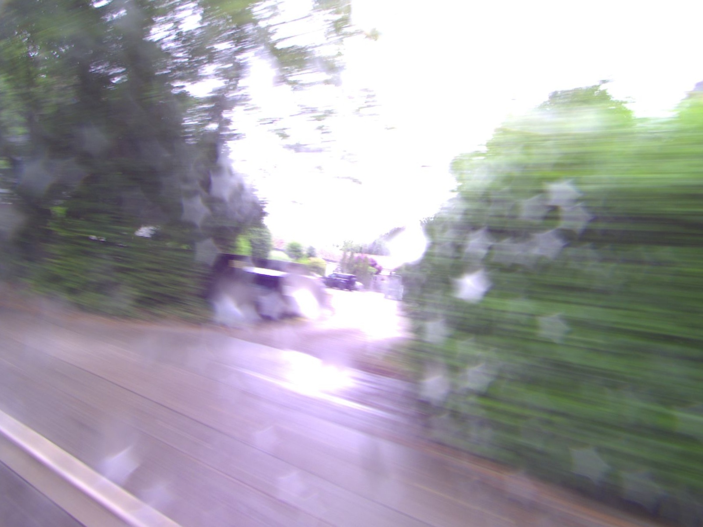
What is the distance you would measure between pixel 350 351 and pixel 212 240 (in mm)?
4155

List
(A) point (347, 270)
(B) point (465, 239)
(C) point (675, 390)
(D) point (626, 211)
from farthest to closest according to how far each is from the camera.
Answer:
1. (A) point (347, 270)
2. (B) point (465, 239)
3. (D) point (626, 211)
4. (C) point (675, 390)

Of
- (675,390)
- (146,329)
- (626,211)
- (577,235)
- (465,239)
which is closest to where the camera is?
(675,390)

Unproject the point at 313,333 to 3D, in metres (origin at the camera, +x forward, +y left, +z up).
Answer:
(11.45, 1.00, -1.79)

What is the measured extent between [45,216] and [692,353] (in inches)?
441

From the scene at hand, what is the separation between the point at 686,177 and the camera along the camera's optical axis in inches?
107

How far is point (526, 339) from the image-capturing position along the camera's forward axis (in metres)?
3.37

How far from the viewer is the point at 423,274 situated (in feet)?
18.7

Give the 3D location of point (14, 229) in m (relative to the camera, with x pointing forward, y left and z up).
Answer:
(9.36, 7.34, 0.70)

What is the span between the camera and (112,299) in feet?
29.6

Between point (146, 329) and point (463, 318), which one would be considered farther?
point (146, 329)

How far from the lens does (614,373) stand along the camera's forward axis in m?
2.86

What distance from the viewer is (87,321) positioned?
8.06 metres

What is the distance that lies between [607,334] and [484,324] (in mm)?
1014

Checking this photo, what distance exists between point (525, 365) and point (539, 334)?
329 millimetres

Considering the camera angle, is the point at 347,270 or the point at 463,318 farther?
the point at 347,270

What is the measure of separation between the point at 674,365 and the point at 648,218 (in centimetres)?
91

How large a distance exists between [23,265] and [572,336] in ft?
31.2

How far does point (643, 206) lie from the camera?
2873mm

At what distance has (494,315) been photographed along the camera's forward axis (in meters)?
3.64

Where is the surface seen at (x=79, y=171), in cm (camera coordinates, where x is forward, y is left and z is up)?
(850, 534, 174)

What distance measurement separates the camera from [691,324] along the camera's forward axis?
2660 millimetres

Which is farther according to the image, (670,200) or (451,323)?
(451,323)
